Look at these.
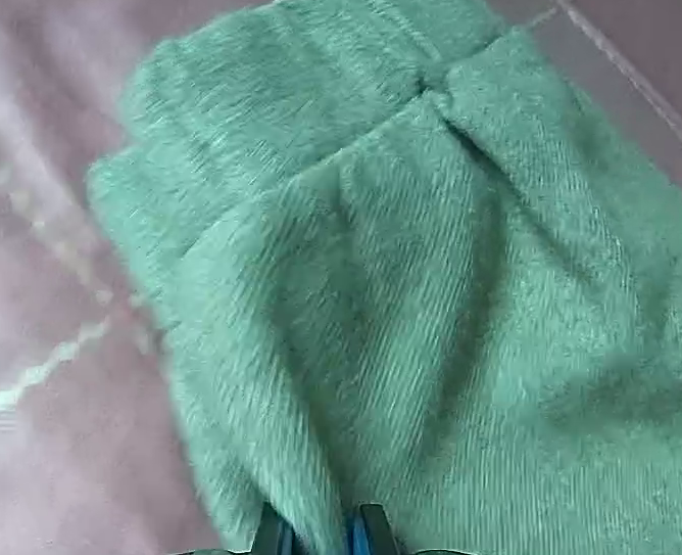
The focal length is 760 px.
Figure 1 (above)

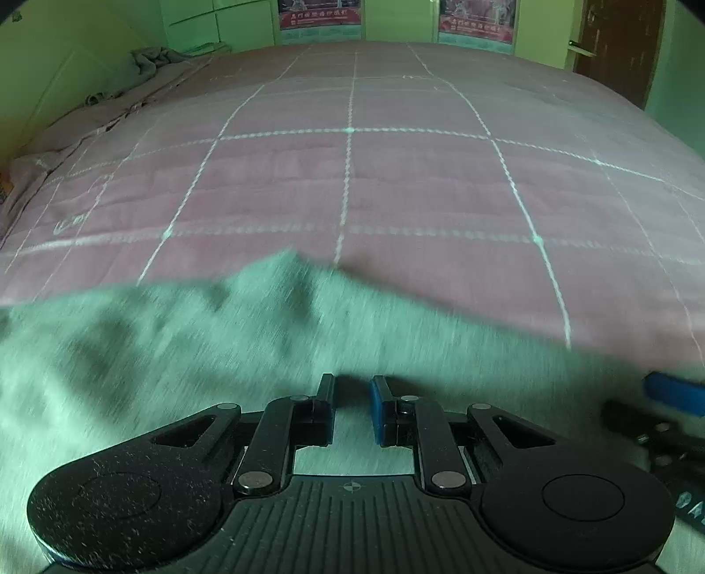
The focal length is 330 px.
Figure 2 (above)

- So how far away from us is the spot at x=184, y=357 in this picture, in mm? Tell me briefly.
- The depth of the spot at x=184, y=357 is 165 mm.
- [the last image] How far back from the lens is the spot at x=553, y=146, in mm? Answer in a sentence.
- The camera sees the spot at x=553, y=146 at a depth of 328 mm.
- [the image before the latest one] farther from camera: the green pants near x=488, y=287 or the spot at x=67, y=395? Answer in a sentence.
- Between the spot at x=67, y=395 and the green pants near x=488, y=287, the one that lies farther from the camera is the green pants near x=488, y=287.
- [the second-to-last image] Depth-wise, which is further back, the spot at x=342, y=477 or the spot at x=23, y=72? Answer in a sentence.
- Of the spot at x=342, y=477 and the spot at x=23, y=72, the one sitting further away is the spot at x=23, y=72.
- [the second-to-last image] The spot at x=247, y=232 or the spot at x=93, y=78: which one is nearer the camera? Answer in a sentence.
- Looking at the spot at x=247, y=232 and the spot at x=93, y=78, the camera sits closer to the spot at x=247, y=232.
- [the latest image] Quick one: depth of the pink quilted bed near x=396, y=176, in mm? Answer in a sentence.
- The distance from the camera to the pink quilted bed near x=396, y=176 is 276 mm.
